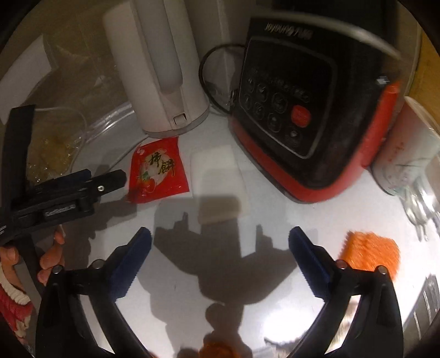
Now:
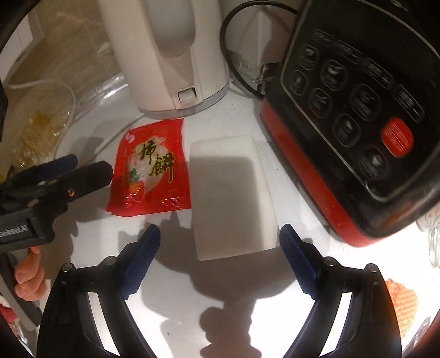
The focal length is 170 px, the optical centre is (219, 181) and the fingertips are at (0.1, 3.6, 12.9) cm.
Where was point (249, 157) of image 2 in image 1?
[228, 157]
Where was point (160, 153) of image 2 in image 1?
[164, 159]
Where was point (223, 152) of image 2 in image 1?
[210, 155]
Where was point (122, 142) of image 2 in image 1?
[134, 155]
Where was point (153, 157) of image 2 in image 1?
[159, 162]
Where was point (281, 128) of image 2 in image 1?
[243, 133]
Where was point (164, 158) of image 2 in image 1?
[167, 162]
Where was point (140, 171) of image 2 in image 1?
[151, 172]
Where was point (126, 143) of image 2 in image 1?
[138, 155]
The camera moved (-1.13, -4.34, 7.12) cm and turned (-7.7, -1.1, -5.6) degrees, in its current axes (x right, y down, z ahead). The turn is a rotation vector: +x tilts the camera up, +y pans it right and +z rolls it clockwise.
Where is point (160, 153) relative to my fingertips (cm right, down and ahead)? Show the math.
Match in image 1: (164, 159)
Lens distortion: small
With the camera's turn undone = (164, 159) rotated by (7.7, 1.1, 5.6) degrees = (170, 130)
Shift in y = 130 - 153 = -23 px
Pixels from centre = 130 - 181 = -51 px
Depth = (focal length * move down - pixels from centre * move ahead) / shift = (170 * (-4.34) - (-51) * 7.12) / (-23) = (-737.8 - (-363.12)) / (-23) = -374.68 / (-23) = 16.3 cm
Right of the camera ≈ -6.0 cm
Down from the camera ≈ -2.8 cm
From the fingertips = (right, down, depth) - fingertips = (-6.0, -2.8, 16.3) - (0.1, 3.6, 12.9) = (-6.1, -6.4, 3.4) cm
Between the fingers? no
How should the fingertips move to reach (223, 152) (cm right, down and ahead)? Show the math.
Match in image 1: (210, 155)
Lens distortion: small
With the camera's turn undone = (210, 155) rotated by (7.7, 1.1, 5.6) degrees = (217, 130)
Shift in y = 130 - 152 = -22 px
Pixels from centre = 130 - 181 = -51 px
Depth = (focal length * move down - pixels from centre * move ahead) / shift = (170 * (-4.34) - (-51) * 7.12) / (-22) = (-737.8 - (-363.12)) / (-22) = -374.68 / (-22) = 17.0 cm
Right of the camera = (x - centre x) * depth / focal length = (223 - 219) * 17.0 / 170 = 0.4 cm
Down from the camera = (y - centre y) * depth / focal length = (152 - 181) * 17.0 / 170 = -2.9 cm
From the fingertips = (right, down, depth) - fingertips = (0.4, -2.9, 17.0) - (0.1, 3.6, 12.9) = (0.3, -6.5, 4.1) cm
Between the fingers? no
